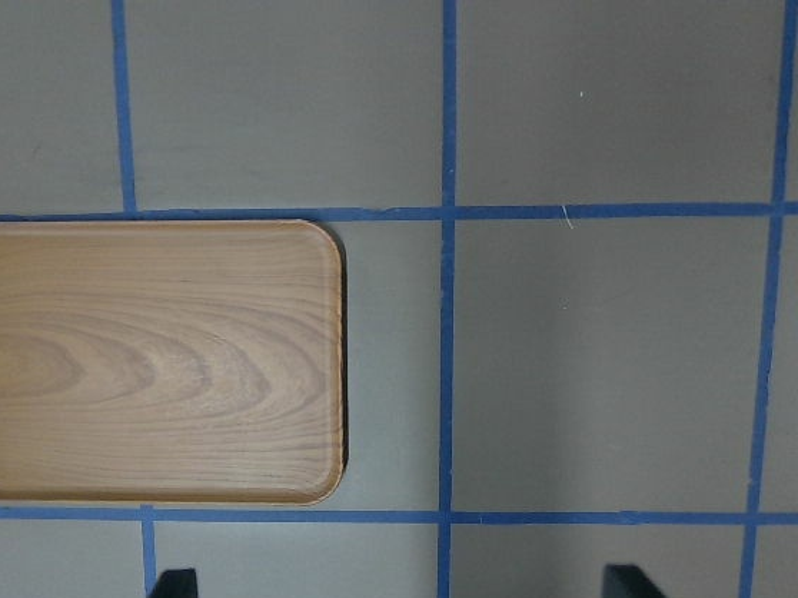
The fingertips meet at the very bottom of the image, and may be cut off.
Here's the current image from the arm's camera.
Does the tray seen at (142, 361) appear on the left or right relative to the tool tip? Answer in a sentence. Compared with the jaws, the tray seen at (142, 361) is off to the left.
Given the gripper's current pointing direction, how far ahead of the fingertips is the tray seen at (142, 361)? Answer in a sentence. Along where the gripper points, the separation between its tips and the tray seen at (142, 361) is 0.367 meters.
